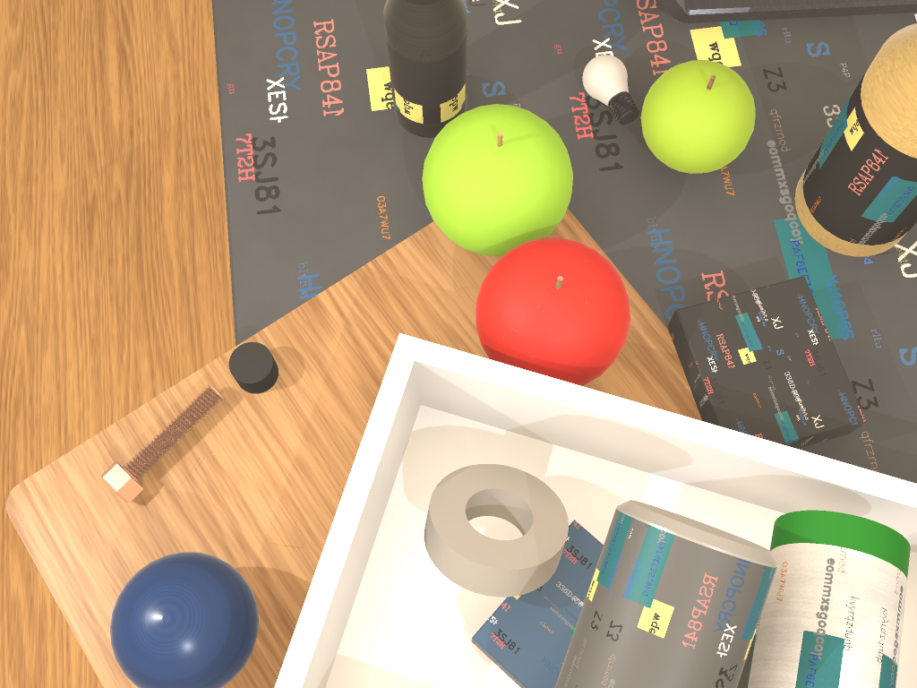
300 mm: is the bulb at pixel (x=611, y=87) farther than that from the camera?
Answer:
yep
So how far away from us is the bolt at pixel (x=130, y=475) in this picture, in millimeters? A rough figure will do.
Answer:
523
Need to know how much deeper the point at (x=664, y=213) is than the point at (x=822, y=677). Report lengths in millimeters. A rough figure will do.
Answer:
186
Where along the depth axis is the point at (x=389, y=544), counting from the camera, in millimeters? A rough figure will do.
Answer:
521
the point at (x=912, y=167) vs the point at (x=789, y=187), which is further away
Answer:
point at (x=789, y=187)
Of the point at (x=841, y=483) and the box at pixel (x=766, y=365), which has the smaller depth?
Answer:
point at (x=841, y=483)
